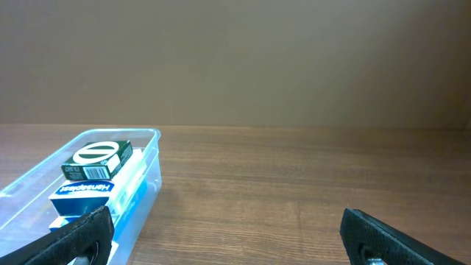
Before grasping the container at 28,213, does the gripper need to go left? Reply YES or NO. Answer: YES
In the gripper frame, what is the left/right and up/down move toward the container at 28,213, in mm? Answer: left 254 mm, down 142 mm
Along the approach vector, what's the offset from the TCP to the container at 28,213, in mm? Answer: approx. 150 mm
